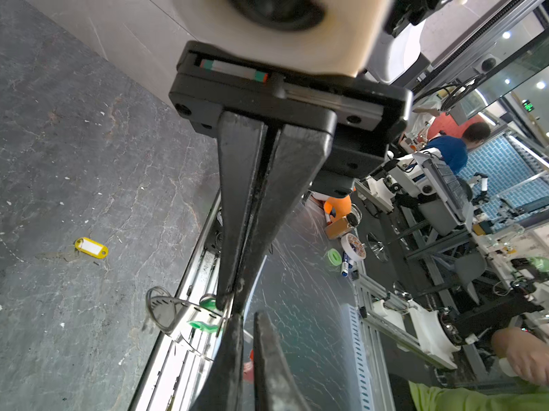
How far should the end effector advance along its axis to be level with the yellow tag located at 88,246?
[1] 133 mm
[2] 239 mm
2
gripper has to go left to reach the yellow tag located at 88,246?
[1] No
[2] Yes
2
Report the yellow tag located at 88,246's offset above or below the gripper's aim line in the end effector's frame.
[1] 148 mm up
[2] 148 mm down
2
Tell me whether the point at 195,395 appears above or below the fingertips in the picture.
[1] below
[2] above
1
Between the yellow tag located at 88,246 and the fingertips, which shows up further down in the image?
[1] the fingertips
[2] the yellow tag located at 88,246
1
